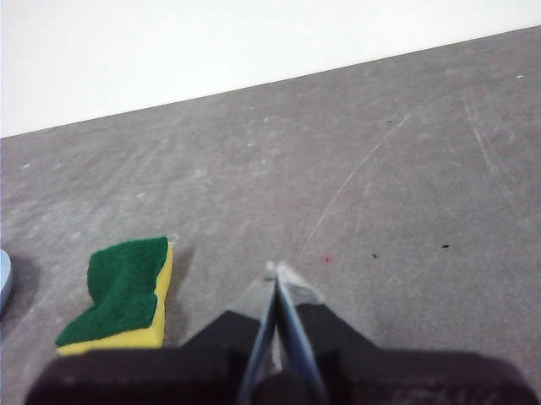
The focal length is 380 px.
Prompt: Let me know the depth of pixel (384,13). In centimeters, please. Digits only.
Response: 67.6

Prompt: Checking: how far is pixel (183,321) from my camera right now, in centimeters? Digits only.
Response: 28.7

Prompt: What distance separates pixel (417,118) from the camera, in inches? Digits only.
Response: 18.8

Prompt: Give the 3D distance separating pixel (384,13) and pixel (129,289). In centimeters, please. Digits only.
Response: 63.4

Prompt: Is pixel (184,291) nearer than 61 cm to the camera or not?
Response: Yes.

